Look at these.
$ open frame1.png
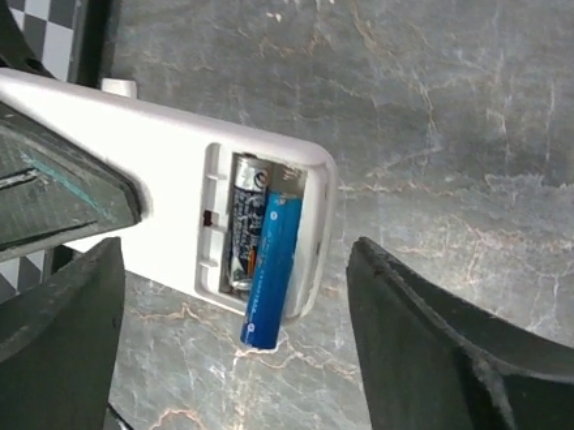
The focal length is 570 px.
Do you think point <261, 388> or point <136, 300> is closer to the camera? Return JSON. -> {"result": "point <261, 388>"}
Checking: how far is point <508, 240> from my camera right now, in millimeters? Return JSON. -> {"result_mm": 216}
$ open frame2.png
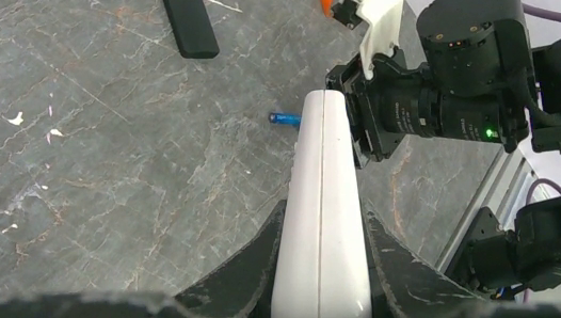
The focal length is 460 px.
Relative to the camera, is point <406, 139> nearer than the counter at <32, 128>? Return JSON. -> {"result": false}
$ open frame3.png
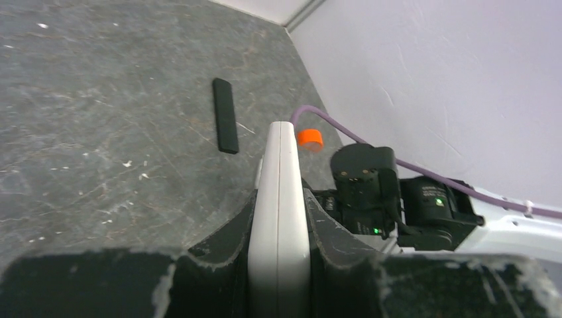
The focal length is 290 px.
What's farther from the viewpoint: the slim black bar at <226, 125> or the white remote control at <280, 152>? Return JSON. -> {"result": "slim black bar"}
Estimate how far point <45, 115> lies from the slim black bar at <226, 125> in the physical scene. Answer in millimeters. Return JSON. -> {"result_mm": 251}
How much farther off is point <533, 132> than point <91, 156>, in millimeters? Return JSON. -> {"result_mm": 279}
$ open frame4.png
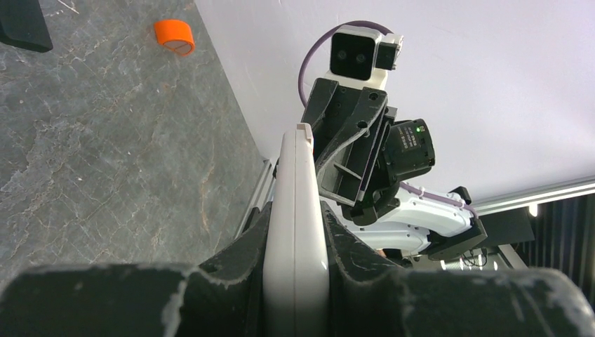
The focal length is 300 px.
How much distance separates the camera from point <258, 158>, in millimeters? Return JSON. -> {"result_mm": 748}
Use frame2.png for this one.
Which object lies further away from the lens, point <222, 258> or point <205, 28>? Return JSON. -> {"result": "point <205, 28>"}
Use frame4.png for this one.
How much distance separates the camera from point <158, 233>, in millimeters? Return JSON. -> {"result_mm": 358}
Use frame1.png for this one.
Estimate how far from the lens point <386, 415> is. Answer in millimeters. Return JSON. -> {"result_mm": 121}
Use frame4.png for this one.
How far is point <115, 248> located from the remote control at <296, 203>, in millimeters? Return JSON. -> {"result_mm": 276}
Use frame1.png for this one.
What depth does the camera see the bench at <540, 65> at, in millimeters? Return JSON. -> {"result_mm": 202}
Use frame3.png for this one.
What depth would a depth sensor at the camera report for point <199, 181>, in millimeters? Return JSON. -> {"result_mm": 430}
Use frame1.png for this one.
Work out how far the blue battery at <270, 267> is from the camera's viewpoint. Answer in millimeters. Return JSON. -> {"result_mm": 154}
